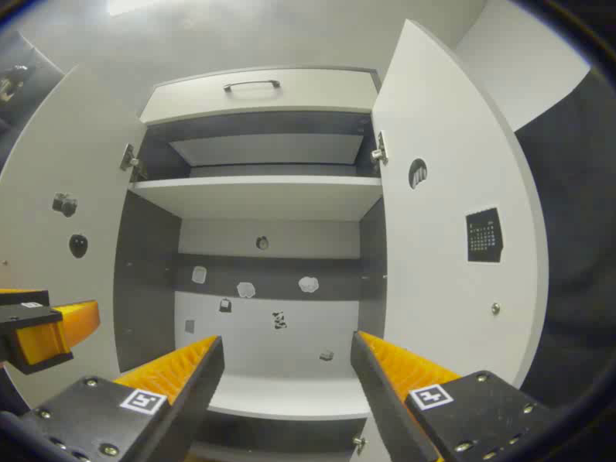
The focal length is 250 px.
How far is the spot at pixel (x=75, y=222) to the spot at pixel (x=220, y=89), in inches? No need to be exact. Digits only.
15

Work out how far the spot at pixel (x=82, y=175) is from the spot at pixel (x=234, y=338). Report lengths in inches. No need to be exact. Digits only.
20

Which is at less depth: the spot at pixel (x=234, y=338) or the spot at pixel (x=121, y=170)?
spot at pixel (x=121, y=170)

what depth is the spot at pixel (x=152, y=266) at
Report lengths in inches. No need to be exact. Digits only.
18

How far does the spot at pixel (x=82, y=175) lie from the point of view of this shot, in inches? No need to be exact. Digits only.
9

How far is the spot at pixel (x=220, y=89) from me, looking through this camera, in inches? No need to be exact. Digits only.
16

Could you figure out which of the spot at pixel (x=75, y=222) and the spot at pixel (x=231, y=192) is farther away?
spot at pixel (x=231, y=192)

